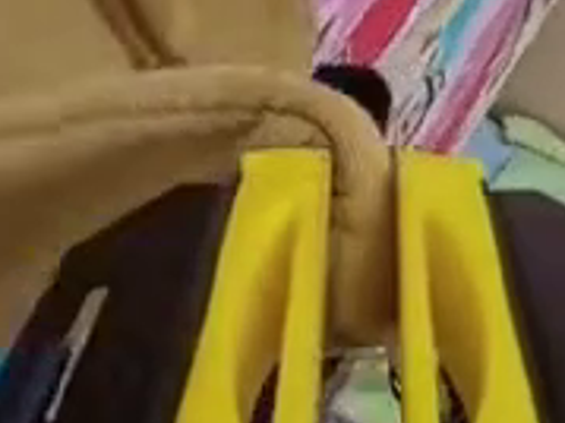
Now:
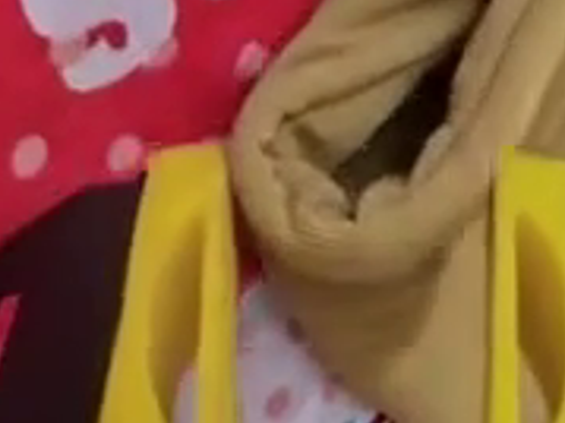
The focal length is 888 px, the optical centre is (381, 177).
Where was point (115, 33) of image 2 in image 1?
out of view
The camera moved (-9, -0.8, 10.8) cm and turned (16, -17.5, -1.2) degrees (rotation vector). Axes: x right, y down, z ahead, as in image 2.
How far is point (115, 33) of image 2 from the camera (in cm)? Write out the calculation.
Match in image 1: out of view, so can't triangulate
Depth by eye ~ 15.8 cm
